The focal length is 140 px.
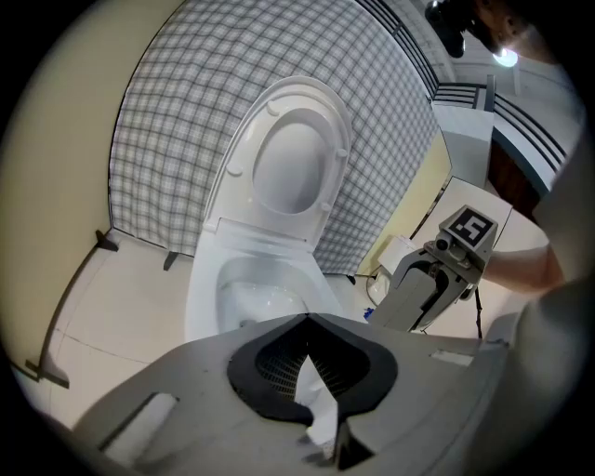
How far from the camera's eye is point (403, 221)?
3.947 ft

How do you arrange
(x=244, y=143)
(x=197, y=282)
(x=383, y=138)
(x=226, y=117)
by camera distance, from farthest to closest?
(x=383, y=138)
(x=226, y=117)
(x=244, y=143)
(x=197, y=282)

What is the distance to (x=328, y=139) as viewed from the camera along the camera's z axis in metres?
0.394

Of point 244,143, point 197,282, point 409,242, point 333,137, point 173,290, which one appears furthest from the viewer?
point 409,242

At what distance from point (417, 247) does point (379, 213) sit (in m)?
1.005

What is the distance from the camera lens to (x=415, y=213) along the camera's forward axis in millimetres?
1220

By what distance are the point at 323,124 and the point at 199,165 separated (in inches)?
20.17

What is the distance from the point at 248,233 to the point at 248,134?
26.4 centimetres

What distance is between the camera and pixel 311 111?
31.4 cm

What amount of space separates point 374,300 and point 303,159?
1.382m

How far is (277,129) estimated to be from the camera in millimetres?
345

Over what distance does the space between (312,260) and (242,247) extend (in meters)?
0.245

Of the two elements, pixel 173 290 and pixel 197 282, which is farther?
pixel 173 290

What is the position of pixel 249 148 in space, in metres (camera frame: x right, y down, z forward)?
(-0.124, -0.226, 0.301)

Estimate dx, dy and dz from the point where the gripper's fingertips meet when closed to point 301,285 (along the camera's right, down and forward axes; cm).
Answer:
(-0.2, 8.9, 30.9)

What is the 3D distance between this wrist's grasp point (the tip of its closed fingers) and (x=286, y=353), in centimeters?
4.4

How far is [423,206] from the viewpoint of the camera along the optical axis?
4.038ft

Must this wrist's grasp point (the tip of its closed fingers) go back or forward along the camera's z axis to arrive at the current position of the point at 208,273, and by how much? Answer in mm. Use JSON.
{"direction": "forward", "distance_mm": 138}

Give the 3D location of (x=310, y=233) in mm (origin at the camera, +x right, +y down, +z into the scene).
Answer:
(37, -21, 505)

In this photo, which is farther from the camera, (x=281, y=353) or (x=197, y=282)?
(x=197, y=282)

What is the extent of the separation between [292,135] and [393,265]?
1242 mm

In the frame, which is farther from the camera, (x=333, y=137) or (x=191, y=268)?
(x=191, y=268)

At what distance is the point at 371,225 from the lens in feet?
3.425

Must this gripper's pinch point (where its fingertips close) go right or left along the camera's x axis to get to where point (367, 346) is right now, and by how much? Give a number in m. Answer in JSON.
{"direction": "right", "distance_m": 0.023}

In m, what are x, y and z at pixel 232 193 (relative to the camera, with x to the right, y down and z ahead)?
(-0.176, -0.121, 0.339)

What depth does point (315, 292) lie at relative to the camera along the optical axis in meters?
0.377

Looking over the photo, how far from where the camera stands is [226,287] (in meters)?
0.368
